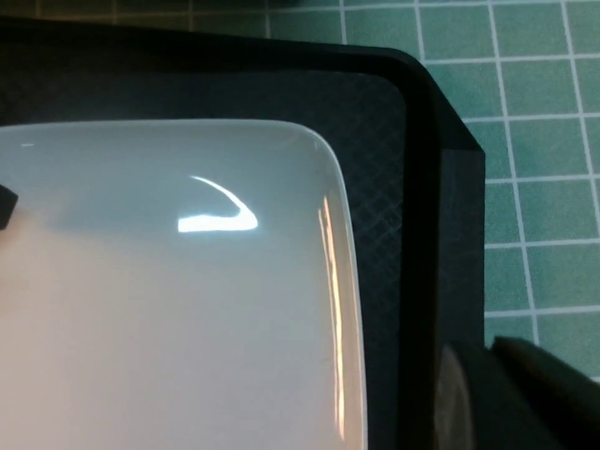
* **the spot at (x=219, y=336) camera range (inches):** 12
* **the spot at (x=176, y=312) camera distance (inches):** 12
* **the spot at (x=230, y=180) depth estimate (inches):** 13
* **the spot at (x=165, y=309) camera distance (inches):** 12
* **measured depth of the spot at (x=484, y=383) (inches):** 4
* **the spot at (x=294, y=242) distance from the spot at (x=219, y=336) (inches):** 3
